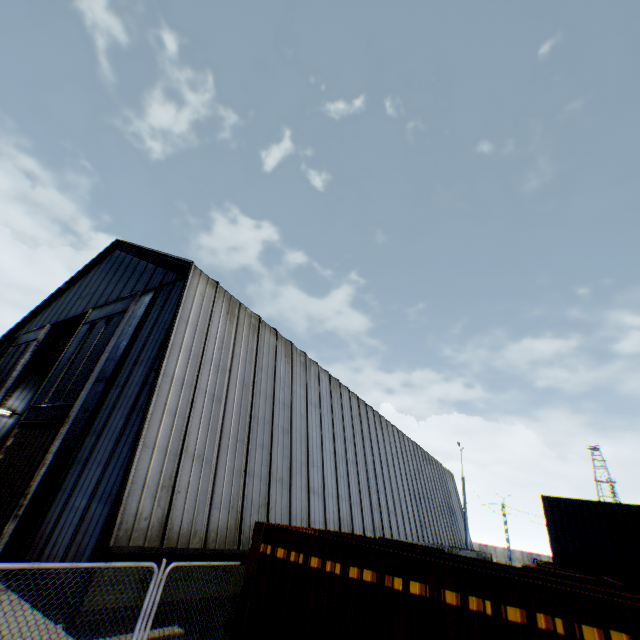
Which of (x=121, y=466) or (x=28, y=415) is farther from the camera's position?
(x=28, y=415)

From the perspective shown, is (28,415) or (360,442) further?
(360,442)

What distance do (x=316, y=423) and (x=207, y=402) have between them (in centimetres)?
774

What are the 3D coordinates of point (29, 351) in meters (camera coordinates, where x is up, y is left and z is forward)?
(-1.94, 17.93, 19.75)

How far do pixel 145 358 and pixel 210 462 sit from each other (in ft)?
14.9

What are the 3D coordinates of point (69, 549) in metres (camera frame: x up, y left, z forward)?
(-6.14, 6.70, 8.56)

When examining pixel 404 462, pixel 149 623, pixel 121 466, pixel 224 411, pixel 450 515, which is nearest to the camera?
pixel 149 623

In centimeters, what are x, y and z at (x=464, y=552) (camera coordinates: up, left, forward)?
(-1043, -648, 1435)

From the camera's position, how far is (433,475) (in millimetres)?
35688

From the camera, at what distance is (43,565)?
456cm

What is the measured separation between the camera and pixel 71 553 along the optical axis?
27.7ft

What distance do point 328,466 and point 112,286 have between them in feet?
52.0

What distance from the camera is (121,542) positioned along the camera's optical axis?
25.1 feet

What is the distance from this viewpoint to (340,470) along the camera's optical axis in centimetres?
1809

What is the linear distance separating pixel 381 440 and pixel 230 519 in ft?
56.4

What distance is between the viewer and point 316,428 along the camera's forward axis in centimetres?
1741

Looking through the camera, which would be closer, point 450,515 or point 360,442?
point 360,442

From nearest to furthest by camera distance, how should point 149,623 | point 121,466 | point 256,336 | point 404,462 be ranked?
point 149,623 < point 121,466 < point 256,336 < point 404,462

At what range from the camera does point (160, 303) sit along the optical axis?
13.8 meters

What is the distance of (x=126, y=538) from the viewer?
25.5 ft

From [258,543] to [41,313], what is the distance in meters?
26.1

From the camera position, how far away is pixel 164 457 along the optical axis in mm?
9336

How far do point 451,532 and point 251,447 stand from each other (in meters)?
32.7
